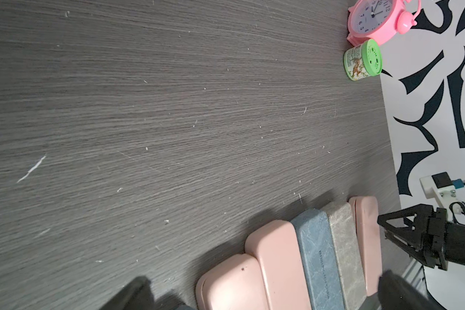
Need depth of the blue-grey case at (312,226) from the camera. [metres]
approx. 0.353 metres
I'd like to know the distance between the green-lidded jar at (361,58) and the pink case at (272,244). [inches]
approx. 15.1 inches
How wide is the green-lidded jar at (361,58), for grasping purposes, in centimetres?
approx. 7.7 centimetres
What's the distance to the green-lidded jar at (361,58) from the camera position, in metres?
approx. 0.495 metres
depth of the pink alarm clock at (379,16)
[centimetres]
approx. 50.2 centimetres
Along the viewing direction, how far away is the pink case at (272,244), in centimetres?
approx. 30.3 centimetres
